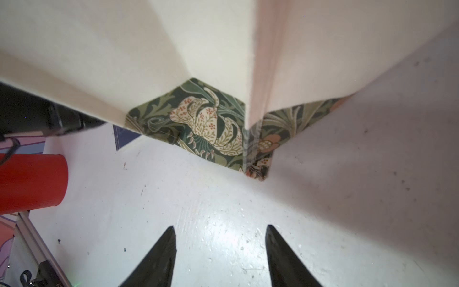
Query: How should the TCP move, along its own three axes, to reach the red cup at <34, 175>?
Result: left: 34.2 centimeters / down: 9.1 centimeters / forward: 17.0 centimeters
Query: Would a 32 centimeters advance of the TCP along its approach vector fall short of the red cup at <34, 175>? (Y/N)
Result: N
